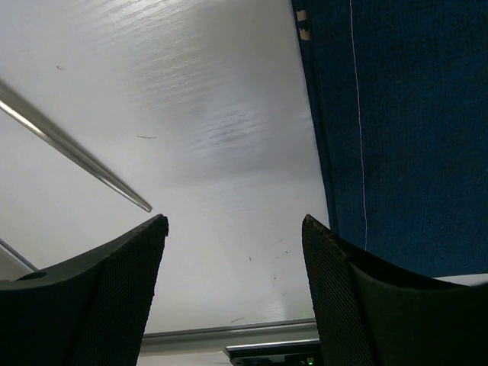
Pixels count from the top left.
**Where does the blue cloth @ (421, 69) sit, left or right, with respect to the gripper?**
Going by the photo, right.

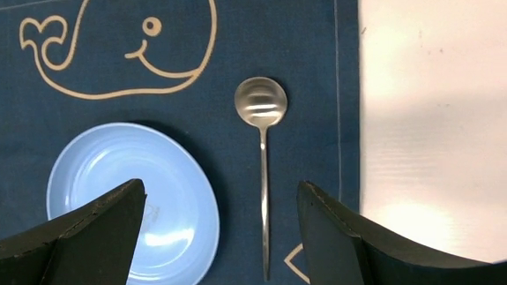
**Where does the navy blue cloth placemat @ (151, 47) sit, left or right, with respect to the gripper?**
Going by the photo, left.

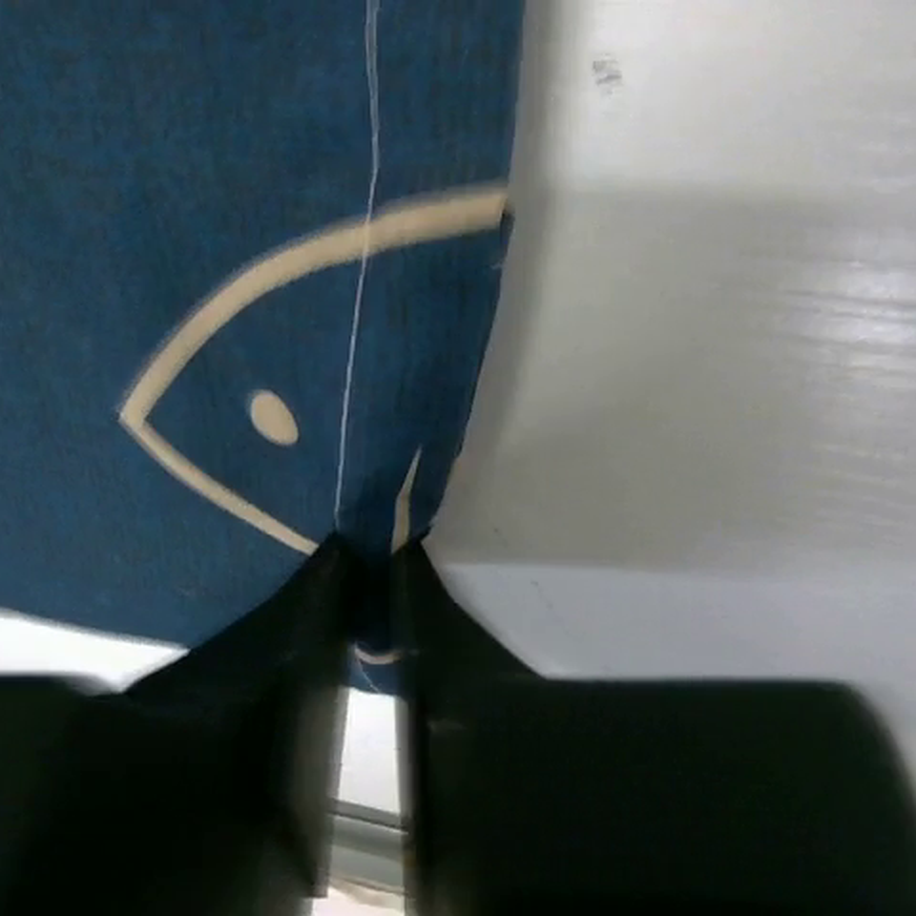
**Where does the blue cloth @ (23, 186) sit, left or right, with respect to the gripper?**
Going by the photo, left.

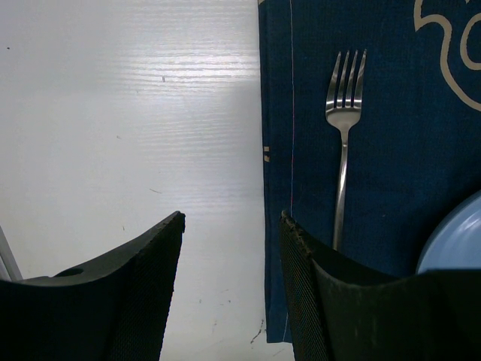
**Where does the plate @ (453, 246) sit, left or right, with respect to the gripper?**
Going by the photo, right.

